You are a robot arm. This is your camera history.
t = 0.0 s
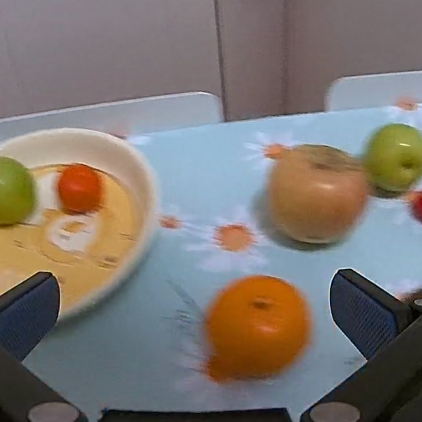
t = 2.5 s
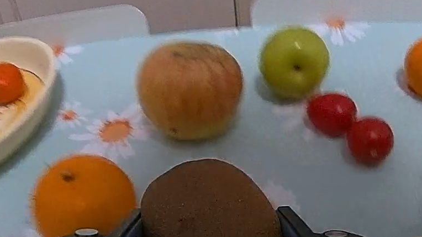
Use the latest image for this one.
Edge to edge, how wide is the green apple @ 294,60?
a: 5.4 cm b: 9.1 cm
a

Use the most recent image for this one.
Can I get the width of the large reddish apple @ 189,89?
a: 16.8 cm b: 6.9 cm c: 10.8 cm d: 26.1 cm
b

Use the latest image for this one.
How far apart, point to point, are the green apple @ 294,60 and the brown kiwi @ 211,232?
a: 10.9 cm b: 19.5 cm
b

